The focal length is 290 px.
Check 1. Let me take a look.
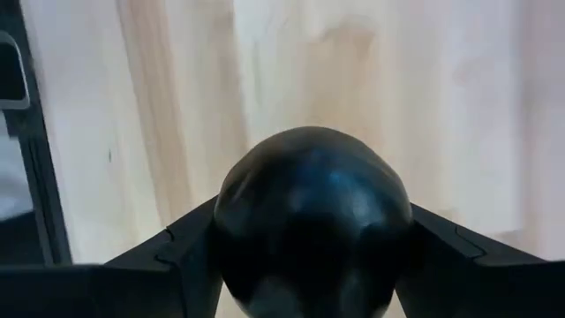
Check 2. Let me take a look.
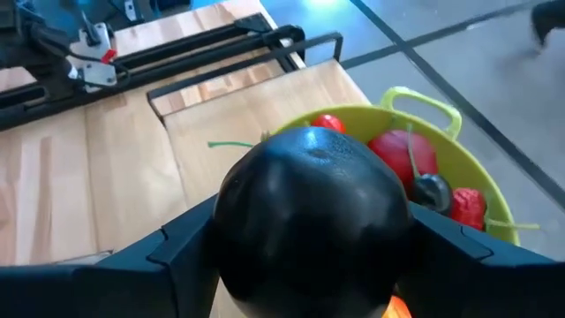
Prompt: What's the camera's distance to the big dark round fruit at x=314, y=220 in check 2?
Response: around 70 millimeters

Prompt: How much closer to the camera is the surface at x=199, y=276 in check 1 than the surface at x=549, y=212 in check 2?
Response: 1201 millimeters

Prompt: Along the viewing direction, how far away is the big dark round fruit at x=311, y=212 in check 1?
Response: around 70 millimeters

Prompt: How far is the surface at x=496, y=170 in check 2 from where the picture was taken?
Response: around 1383 millimeters

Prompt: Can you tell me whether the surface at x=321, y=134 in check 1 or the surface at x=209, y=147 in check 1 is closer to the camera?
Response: the surface at x=321, y=134 in check 1

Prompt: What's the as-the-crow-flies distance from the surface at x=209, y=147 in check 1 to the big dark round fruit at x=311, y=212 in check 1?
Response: around 137 millimeters

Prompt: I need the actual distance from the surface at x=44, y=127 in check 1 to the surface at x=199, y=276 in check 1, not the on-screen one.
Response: around 195 millimeters

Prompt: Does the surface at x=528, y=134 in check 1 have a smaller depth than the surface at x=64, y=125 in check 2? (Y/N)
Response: Y

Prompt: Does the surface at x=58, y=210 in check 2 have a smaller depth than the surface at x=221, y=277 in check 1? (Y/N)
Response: N

